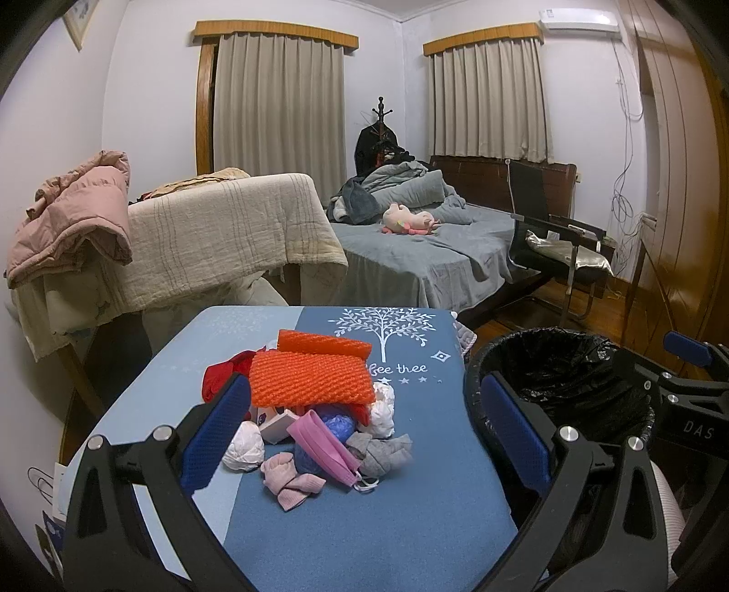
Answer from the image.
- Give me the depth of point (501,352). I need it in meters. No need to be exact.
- 0.45 m
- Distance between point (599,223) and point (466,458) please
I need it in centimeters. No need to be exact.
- 267 cm
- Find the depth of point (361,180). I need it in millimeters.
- 1990 mm
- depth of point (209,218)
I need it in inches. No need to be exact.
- 25 in
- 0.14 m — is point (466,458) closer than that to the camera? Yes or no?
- no
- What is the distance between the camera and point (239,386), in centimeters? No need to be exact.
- 10 cm
